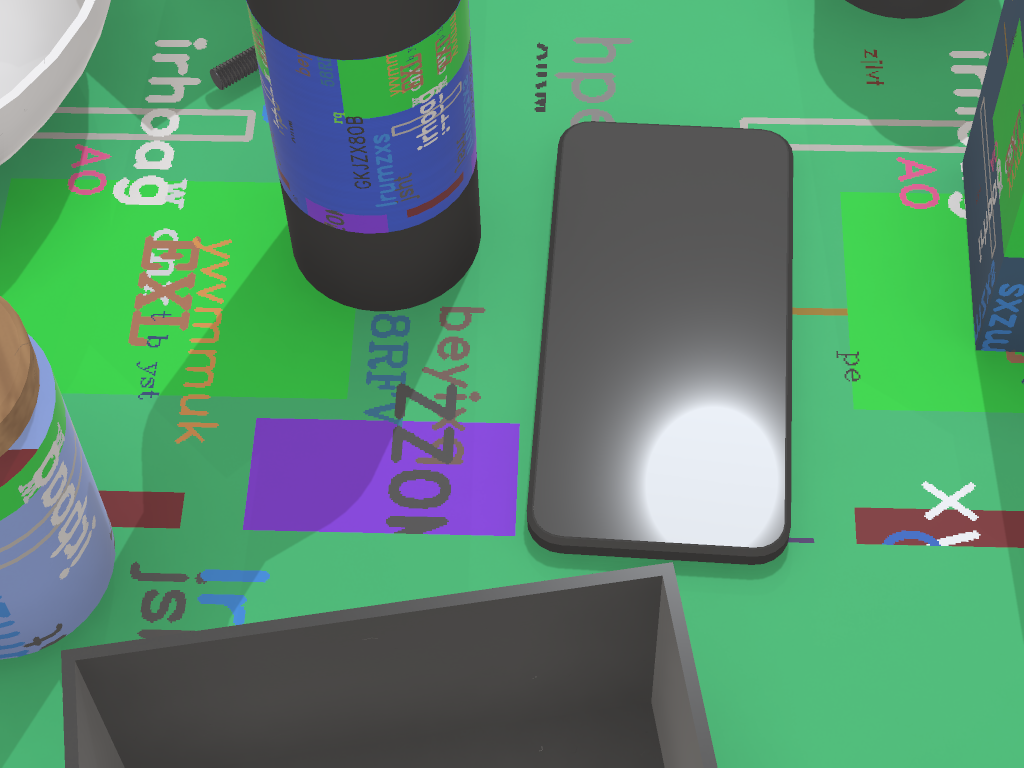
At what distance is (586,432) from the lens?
1.963 feet

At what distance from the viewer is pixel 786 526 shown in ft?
1.905

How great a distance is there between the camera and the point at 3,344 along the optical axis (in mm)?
499

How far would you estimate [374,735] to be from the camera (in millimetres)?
549

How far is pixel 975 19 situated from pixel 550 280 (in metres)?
0.183

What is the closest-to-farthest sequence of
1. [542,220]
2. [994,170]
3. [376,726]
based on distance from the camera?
[376,726] → [994,170] → [542,220]

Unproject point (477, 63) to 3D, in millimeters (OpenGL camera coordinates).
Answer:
(-12, 107, -687)

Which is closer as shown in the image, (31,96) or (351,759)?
(351,759)

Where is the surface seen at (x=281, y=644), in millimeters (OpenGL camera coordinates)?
(-56, -63, -496)

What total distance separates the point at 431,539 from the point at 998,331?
179mm

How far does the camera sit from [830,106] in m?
0.674

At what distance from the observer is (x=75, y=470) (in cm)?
53.5

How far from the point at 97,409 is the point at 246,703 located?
0.133 meters

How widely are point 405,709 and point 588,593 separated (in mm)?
70

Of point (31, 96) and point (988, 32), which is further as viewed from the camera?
point (988, 32)

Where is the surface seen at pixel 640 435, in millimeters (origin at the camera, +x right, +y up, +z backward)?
(37, -15, -597)

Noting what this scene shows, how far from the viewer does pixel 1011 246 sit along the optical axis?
1.888 feet

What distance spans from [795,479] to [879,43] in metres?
0.173

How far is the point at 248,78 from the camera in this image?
0.686m

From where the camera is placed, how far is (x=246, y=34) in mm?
696

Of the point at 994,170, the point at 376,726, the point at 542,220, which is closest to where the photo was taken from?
the point at 376,726

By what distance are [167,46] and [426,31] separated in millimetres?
183
